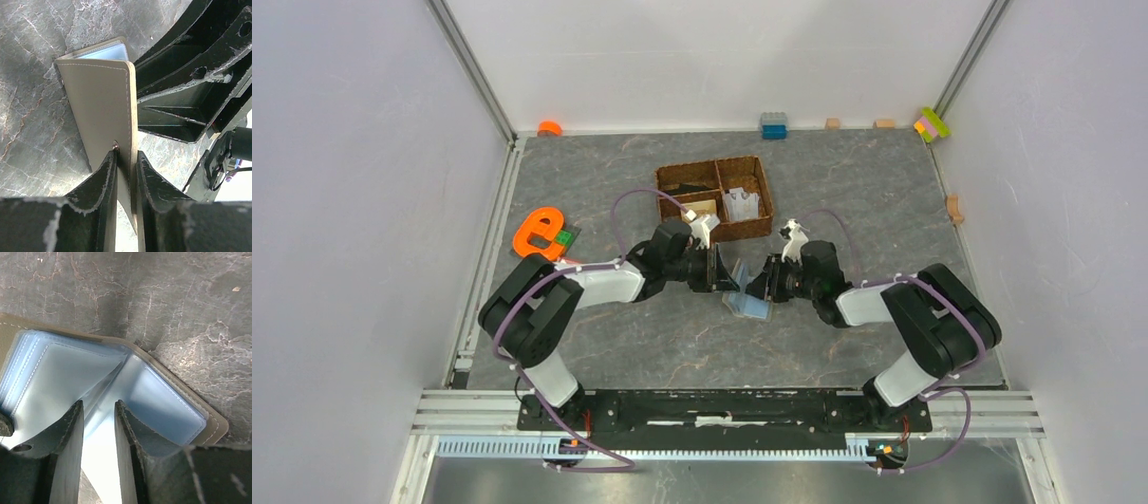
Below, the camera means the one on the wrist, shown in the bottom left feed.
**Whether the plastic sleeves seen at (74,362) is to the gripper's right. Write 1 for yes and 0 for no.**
0

